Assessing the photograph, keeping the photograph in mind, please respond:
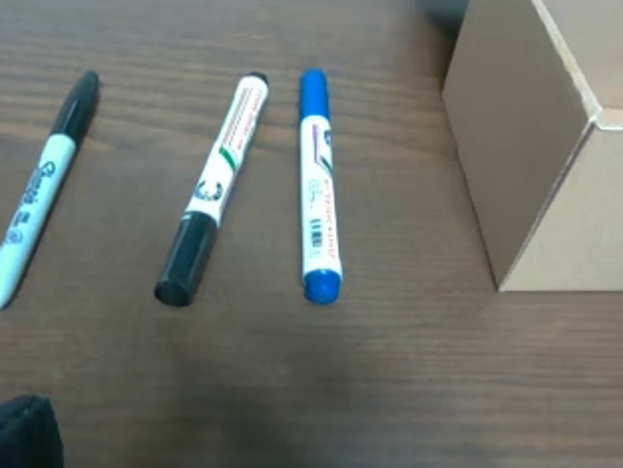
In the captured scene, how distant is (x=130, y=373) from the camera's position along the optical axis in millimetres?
241

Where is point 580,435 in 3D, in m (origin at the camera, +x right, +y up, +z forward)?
(0.101, -0.076, 0.240)

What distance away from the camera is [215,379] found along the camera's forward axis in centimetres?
24.2

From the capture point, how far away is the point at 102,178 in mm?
299

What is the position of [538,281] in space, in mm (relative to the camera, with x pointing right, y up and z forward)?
(97, -20, 271)

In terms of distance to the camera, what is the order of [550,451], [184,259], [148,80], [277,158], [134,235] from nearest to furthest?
[550,451] → [184,259] → [134,235] → [277,158] → [148,80]

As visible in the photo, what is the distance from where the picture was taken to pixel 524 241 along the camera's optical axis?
0.252 metres

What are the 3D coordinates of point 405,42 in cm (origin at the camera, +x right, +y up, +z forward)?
(5.8, 11.8, 39.1)

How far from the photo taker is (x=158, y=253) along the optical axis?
275 mm

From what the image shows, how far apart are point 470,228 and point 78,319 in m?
0.173

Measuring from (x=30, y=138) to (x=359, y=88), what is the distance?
17.0 cm

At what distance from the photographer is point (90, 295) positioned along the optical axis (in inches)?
10.22

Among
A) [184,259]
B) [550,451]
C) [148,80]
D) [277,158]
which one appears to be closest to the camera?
[550,451]

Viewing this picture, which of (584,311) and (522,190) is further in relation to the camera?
(584,311)

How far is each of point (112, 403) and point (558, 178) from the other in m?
0.176

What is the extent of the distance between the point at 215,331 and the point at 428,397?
8.5 centimetres

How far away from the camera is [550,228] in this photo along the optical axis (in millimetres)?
243

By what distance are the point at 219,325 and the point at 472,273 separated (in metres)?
0.111

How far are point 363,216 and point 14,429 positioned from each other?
0.222 meters

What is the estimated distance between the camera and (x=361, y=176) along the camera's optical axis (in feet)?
1.036

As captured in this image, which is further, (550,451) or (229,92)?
(229,92)

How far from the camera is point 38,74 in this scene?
33.9 centimetres
